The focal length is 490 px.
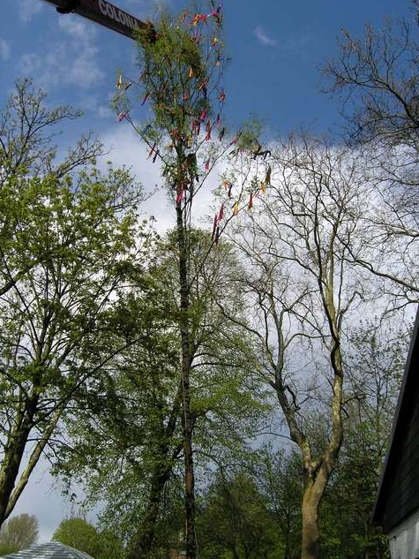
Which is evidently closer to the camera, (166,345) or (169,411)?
(166,345)

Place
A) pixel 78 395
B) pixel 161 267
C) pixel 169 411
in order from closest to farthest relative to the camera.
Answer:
pixel 78 395
pixel 161 267
pixel 169 411

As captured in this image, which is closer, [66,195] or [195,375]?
[66,195]

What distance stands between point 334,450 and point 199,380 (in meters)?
6.58

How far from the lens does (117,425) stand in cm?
1257

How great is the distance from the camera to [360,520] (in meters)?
28.7

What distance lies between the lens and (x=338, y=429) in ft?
47.5

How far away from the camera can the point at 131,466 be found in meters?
16.4

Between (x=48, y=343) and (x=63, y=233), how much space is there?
2.68 meters

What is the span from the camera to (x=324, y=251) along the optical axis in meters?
16.9

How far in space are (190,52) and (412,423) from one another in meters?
9.55

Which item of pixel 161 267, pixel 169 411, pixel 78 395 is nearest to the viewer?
pixel 78 395

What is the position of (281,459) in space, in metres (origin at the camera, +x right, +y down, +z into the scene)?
(4.62, 11.51, 31.57)

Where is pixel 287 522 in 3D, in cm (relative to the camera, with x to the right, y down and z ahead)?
(473, 1478, 3008)

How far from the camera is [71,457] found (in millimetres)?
12071

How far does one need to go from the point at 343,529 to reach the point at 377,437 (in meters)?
9.48

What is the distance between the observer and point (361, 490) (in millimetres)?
23841

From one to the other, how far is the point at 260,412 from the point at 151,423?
5302 millimetres

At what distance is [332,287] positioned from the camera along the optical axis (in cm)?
1689

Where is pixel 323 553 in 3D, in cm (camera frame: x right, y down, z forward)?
(704, 1691, 3054)

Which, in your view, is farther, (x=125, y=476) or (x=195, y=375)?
(x=195, y=375)

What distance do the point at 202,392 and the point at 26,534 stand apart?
161 ft

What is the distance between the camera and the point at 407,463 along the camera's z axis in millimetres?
8110
